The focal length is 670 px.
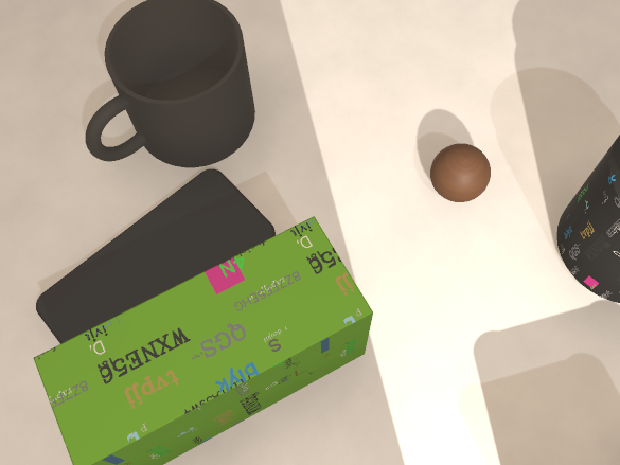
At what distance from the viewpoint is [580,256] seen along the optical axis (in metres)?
0.421

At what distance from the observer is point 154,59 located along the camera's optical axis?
49.3cm

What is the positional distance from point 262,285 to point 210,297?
2.8cm

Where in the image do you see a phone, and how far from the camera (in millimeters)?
(156, 254), 449 millimeters

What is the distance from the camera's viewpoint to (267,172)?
0.483m

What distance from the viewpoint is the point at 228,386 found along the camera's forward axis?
1.090ft

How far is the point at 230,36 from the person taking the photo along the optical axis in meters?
0.463

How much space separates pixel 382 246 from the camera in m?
0.457

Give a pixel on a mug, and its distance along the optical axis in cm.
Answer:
[177, 67], 51.4 cm

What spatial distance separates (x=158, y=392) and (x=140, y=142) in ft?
0.668

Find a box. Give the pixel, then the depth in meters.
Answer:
(205, 355), 0.339 meters

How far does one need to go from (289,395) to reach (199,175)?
166 mm

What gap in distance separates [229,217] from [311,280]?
4.90 inches

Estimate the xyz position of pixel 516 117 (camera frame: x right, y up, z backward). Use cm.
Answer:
(15.2, 8.5, -49.7)

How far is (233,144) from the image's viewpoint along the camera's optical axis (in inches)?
18.96

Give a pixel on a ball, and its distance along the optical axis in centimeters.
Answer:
[460, 173], 43.7 centimeters

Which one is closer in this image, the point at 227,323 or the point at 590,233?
the point at 227,323

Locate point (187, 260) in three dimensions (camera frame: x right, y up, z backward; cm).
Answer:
(-8.2, -1.8, -44.7)

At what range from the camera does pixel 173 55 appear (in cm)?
50.1
